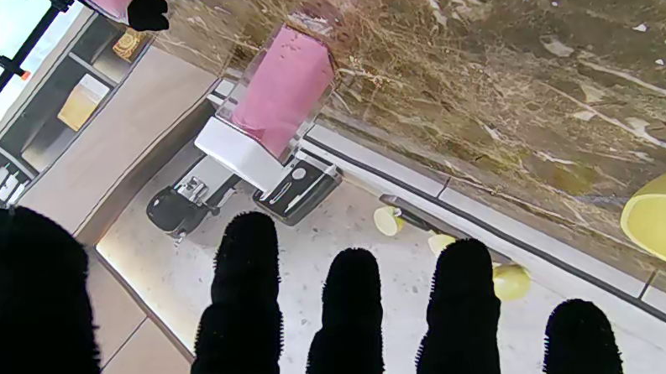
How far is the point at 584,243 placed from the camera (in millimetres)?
462

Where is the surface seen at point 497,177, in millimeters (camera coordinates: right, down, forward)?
(153, -8, 439)

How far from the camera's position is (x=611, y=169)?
0.31 meters

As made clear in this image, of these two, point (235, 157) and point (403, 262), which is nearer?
point (235, 157)

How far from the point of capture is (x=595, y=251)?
1.532 feet

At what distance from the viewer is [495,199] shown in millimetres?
502

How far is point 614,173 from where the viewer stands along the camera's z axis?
12.35 inches

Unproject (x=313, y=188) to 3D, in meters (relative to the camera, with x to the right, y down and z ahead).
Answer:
(-0.028, 0.003, 0.643)

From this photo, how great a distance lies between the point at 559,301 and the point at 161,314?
0.52 metres

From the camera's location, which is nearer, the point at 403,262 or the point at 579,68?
the point at 579,68

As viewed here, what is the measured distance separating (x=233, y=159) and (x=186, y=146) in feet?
1.40

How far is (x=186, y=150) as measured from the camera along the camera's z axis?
2.531ft

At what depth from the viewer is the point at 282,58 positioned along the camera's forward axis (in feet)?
1.33

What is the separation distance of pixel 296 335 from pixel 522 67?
0.39m

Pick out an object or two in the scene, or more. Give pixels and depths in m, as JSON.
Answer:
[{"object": "tall pink container", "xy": [281, 102], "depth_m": 0.404}]

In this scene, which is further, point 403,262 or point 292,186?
point 292,186

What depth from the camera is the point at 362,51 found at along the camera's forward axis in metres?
0.37

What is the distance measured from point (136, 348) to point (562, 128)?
0.61 m
